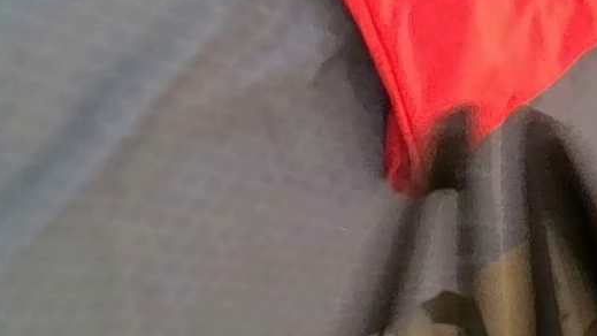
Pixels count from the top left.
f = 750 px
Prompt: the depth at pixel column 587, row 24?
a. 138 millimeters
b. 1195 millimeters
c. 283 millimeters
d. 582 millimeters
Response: c

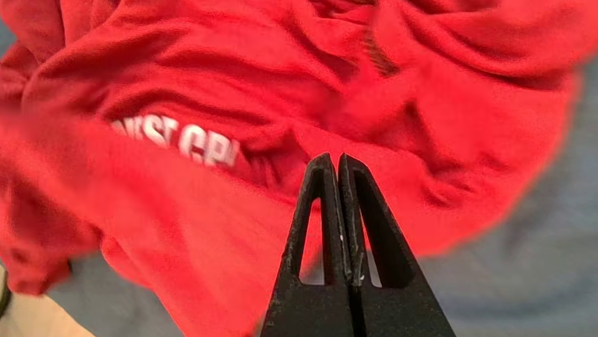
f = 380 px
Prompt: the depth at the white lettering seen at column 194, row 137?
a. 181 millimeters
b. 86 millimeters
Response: a

